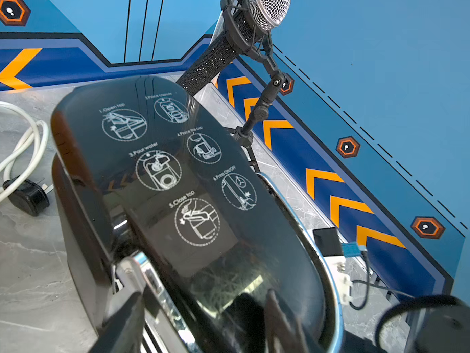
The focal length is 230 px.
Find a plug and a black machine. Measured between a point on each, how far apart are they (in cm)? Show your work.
Plug: pixel (28, 198), depth ≈ 27.1 cm
Black machine: pixel (202, 277), depth ≈ 9.2 cm
Gap across the image ≈ 20.9 cm
Depth gap = 27.1 - 9.2 = 17.9 cm
Total distance = √(gap across the image² + depth gap²) = √(20.9² + 17.9²) = 27.5 cm
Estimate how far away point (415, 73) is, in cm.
38.6
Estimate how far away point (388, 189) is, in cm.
46.2
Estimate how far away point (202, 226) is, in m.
0.104
